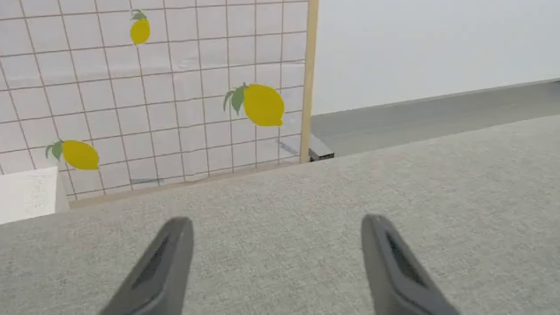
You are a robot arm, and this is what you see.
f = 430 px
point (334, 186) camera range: 294 millimeters
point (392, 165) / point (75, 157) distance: 590 millimeters
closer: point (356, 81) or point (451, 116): point (356, 81)
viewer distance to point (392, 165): 326 millimeters
